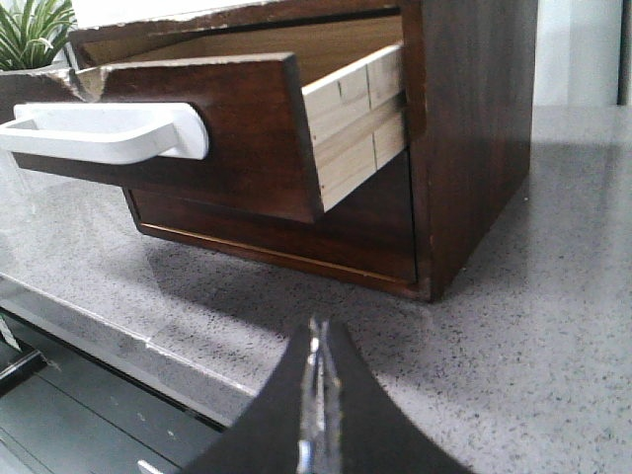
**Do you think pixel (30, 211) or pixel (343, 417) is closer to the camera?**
pixel (343, 417)

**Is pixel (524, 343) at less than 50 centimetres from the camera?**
yes

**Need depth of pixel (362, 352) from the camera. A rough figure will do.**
31 centimetres

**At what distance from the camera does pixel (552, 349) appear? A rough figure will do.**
29 centimetres

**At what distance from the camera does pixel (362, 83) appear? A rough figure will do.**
25 centimetres

